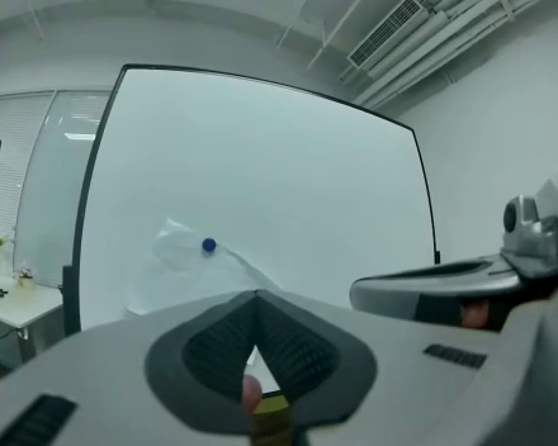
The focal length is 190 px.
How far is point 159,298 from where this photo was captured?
33.4cm

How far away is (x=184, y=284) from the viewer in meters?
0.358

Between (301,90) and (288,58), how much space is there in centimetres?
175.7

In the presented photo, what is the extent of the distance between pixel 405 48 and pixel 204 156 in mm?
2093

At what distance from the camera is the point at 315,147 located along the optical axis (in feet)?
1.709

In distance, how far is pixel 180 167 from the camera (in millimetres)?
378

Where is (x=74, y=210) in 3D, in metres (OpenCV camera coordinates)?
(-1.347, -0.038, 0.849)

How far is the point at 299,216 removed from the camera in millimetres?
476

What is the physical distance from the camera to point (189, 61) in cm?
121.4

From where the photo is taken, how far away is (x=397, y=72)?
138.9cm

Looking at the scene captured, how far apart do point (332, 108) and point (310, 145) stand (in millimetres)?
198

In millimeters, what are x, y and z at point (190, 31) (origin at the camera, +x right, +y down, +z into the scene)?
(-817, -1897, 1205)

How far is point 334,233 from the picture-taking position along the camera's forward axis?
0.509 metres

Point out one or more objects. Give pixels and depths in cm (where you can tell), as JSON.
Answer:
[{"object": "white desk", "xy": [3, 300]}, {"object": "paper", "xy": [176, 273], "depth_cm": 35.5}]

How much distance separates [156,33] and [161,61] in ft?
1.434

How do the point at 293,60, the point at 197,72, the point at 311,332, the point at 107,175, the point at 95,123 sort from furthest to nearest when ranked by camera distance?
1. the point at 293,60
2. the point at 95,123
3. the point at 197,72
4. the point at 107,175
5. the point at 311,332

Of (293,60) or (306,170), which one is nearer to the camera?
(306,170)

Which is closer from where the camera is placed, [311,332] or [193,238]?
[311,332]
